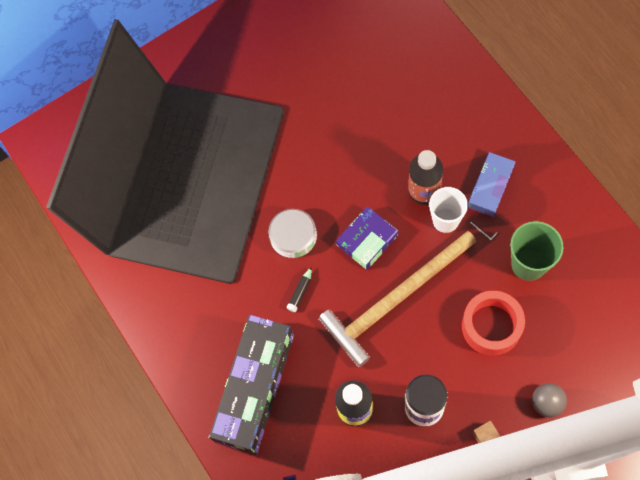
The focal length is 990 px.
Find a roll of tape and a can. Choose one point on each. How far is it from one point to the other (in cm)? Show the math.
Roll of tape: at (505, 305), depth ≈ 170.7 cm
Can: at (292, 233), depth ≈ 176.9 cm
Difference in the image plane ≈ 39.0 cm
Depth difference = 176.9 − 170.7 = 6.2 cm
Distance = √(difference in the image plane² + depth difference²) = √(39.0² + 6.2²) = 39.5 cm
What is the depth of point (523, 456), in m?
1.198
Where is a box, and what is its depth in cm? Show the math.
Pixel: (491, 184)
Opposite edges: (480, 211), (502, 157)
Span in the image = √((502 − 480)² + (211 − 157)²) = 58 px
Real span ≈ 11.1 cm
Distance from the camera = focal length × real span / span in the image = 990 × 11.1 / 58 = 189.5 cm
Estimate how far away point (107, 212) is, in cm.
177.6
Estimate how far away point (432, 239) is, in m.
1.785
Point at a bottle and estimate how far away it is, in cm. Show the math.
Pixel: (354, 403)
Opposite edges: (336, 404), (372, 404)
Span in the image = 372 − 336 = 36 px
Real span ≈ 5.8 cm
Distance from the camera = focal length × real span / span in the image = 990 × 5.8 / 36 = 159.5 cm
